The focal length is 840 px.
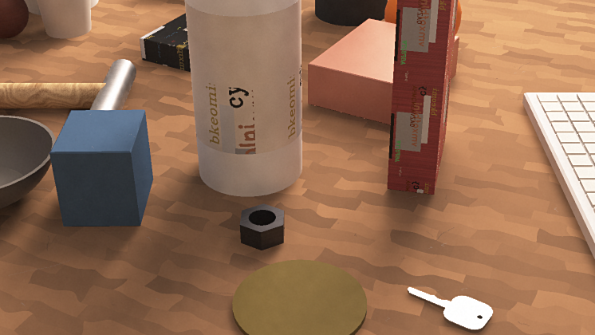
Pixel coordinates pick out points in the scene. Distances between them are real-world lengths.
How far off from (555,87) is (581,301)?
0.331 metres

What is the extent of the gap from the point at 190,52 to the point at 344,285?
21.5 cm

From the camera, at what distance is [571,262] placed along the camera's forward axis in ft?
1.971

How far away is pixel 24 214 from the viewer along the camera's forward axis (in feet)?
2.167

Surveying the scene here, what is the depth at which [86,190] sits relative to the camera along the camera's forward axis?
626mm

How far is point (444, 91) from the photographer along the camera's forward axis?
646 millimetres

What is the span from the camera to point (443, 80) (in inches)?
24.51

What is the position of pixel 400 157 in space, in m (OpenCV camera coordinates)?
(0.082, -0.008, 0.666)

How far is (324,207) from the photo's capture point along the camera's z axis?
2.177ft

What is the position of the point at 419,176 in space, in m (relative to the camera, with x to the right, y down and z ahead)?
(0.098, 0.007, 0.671)

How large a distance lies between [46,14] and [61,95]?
194 mm

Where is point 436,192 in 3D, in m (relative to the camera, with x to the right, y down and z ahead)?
(0.113, 0.020, 0.680)

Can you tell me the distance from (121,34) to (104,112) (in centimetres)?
33.1

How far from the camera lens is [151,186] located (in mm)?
693

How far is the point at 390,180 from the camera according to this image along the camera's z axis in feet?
2.230

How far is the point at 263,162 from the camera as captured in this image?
663 mm
